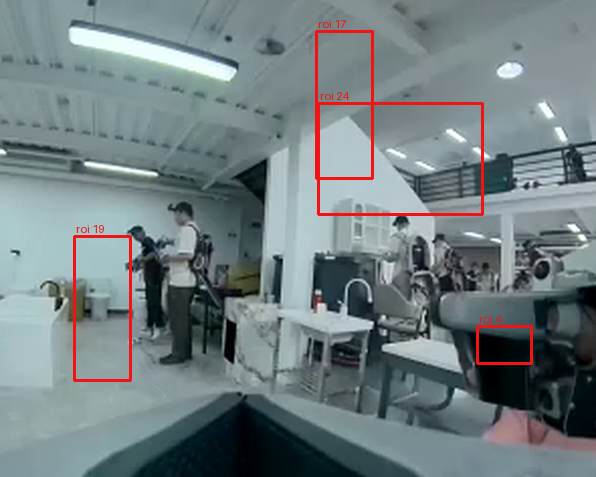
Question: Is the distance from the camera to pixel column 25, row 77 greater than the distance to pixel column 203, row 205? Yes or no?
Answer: No.

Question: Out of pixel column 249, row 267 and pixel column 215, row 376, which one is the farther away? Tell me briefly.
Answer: Pixel column 249, row 267, it's more distant.

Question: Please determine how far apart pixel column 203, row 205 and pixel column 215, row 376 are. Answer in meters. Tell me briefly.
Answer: That's roughly 3.78 m.

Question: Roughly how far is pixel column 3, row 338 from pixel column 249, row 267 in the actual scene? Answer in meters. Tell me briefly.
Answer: Somewhere around 3.05 m.

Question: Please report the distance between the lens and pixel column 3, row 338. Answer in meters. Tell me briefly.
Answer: Its depth is about 1.65 m.

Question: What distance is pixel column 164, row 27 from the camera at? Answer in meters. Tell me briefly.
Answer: Around 1.83 m.

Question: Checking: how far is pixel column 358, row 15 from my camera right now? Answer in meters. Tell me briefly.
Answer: Around 1.62 m.

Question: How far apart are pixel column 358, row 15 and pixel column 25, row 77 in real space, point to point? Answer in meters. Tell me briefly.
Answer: Roughly 2.85 m in a straight line.

